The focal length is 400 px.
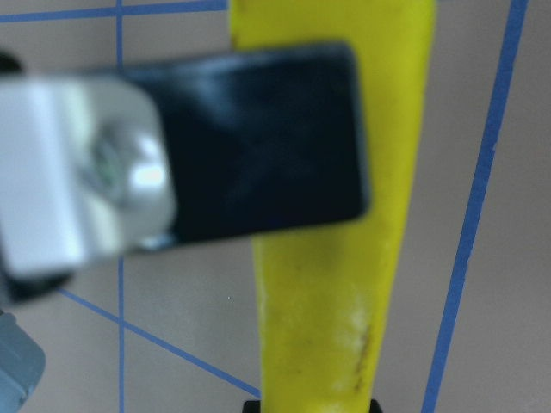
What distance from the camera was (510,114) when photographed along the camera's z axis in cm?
27.2

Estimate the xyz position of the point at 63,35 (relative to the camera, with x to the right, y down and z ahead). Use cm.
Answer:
(-27.6, -22.1, 51.5)

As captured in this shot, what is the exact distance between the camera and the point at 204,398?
0.488m

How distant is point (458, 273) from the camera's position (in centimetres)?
30.8

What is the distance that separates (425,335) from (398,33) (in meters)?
0.310

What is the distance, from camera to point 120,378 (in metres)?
0.576

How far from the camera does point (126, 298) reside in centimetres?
53.8

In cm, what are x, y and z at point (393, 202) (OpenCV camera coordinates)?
(2.6, -0.1, 8.7)

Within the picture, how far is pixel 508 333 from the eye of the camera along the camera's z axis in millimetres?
296

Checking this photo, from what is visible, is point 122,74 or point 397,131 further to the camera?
point 397,131

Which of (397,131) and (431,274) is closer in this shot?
(397,131)

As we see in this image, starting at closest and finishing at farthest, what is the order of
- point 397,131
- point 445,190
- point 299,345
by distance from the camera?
point 397,131, point 299,345, point 445,190

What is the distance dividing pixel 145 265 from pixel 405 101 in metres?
0.479

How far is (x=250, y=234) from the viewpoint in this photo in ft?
0.210

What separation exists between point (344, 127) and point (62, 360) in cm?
74.9

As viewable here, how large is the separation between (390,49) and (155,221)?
0.172ft

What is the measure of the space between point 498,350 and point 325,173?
0.312 meters

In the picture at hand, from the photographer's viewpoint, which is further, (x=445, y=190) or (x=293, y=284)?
(x=445, y=190)

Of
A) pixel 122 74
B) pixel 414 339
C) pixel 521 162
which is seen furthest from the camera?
pixel 414 339

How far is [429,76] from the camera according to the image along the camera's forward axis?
0.295 meters

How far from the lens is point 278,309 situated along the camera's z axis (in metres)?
0.099

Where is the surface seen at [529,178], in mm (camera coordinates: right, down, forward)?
(175, -18, 273)
